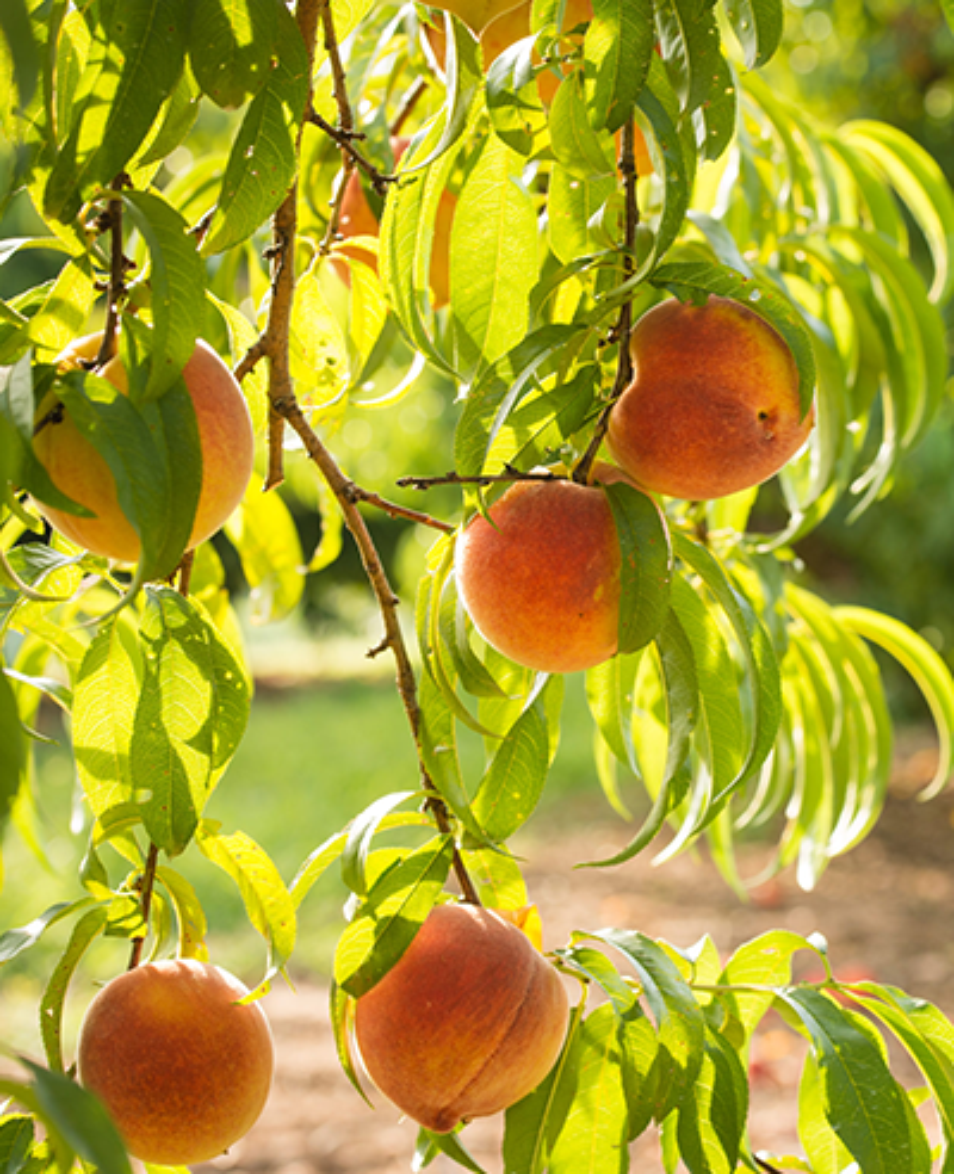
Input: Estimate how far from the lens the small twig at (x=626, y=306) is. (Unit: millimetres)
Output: roughly 620 mm
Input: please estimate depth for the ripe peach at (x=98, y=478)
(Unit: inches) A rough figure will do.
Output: roughly 21 in
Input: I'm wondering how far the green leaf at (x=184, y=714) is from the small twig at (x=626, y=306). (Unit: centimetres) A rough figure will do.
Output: roughly 21 cm
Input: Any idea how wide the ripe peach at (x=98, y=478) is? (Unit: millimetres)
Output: roughly 72 mm
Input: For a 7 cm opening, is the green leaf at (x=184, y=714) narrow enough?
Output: yes
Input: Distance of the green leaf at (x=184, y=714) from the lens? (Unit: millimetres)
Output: roughly 638 mm
